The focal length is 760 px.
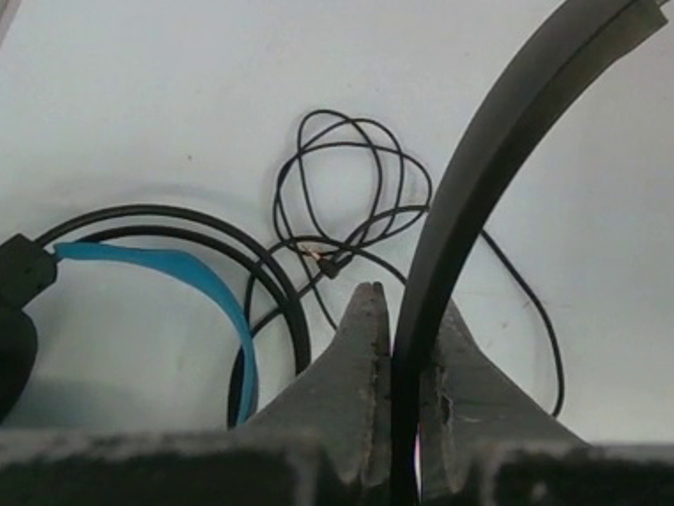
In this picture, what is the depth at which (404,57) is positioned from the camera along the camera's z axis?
1.703ft

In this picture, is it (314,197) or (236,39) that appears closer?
(314,197)

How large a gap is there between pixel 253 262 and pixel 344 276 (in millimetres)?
54

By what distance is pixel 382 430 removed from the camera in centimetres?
8.4

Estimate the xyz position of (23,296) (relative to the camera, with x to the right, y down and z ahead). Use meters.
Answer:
(-0.164, 0.022, 0.425)

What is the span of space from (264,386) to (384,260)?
101mm

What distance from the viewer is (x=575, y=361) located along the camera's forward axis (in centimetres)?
44.6

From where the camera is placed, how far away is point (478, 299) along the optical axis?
46.0 centimetres

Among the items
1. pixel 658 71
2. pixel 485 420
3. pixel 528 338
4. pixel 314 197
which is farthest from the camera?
pixel 658 71

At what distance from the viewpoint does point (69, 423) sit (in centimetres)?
43.7

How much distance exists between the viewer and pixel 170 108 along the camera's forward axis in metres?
0.505

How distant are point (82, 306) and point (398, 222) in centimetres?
19.3

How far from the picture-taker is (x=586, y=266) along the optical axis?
0.467 metres

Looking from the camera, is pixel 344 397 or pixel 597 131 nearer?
pixel 344 397

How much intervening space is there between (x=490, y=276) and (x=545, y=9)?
21.2 cm

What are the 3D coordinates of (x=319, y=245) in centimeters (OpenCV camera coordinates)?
(-0.9, -0.5, 47.0)

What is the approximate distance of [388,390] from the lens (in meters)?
0.096

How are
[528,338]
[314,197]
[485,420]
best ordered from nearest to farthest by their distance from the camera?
1. [485,420]
2. [528,338]
3. [314,197]

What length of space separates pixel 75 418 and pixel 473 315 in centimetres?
23.1

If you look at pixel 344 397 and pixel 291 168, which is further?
pixel 291 168

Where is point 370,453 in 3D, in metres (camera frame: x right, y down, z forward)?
(0.003, 0.019, 0.075)

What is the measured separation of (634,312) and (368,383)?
0.404 metres

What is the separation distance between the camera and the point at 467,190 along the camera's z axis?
0.304 feet
